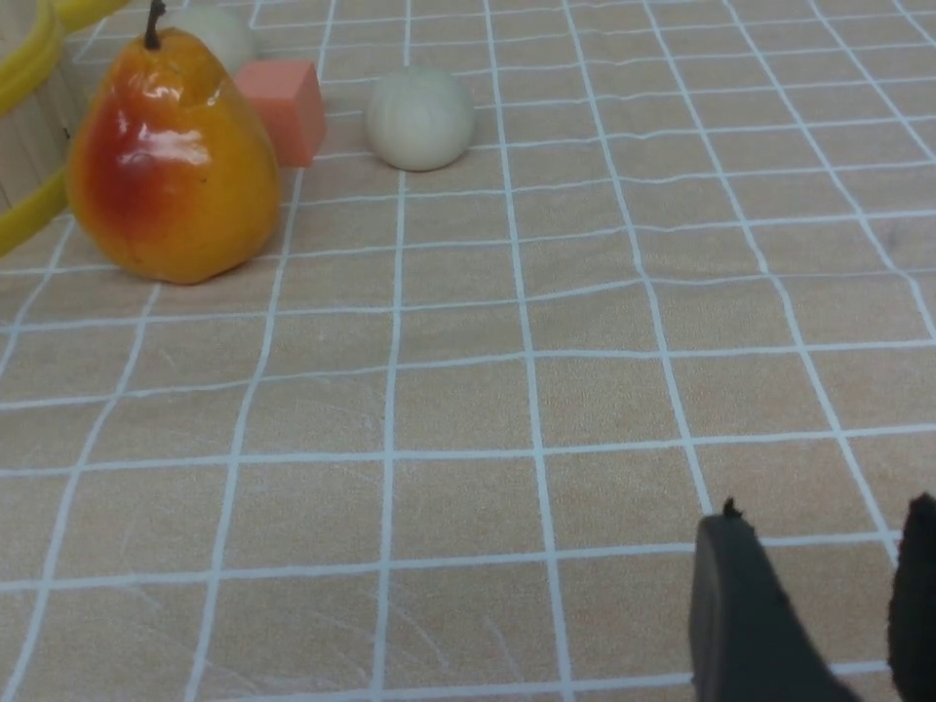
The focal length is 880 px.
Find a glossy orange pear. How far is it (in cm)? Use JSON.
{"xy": [170, 161], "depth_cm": 32.0}
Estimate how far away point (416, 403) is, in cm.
30.5
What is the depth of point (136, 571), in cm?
26.4
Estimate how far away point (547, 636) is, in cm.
24.4
